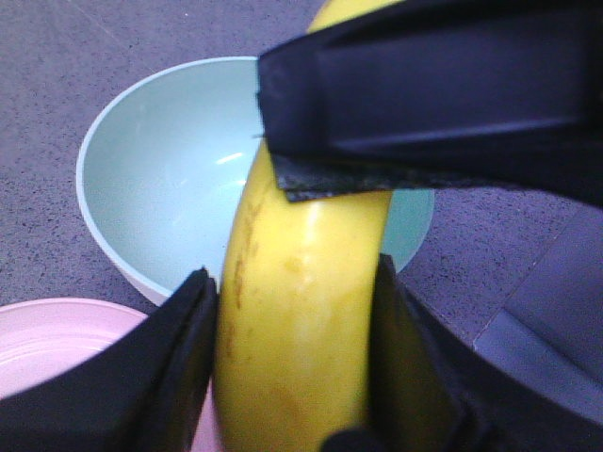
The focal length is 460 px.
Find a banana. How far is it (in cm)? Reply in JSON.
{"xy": [292, 369], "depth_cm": 10.0}
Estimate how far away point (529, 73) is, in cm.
7.3
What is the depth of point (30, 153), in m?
0.37
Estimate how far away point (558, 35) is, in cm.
7.1
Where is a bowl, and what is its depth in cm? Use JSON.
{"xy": [168, 151], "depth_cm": 32.5}
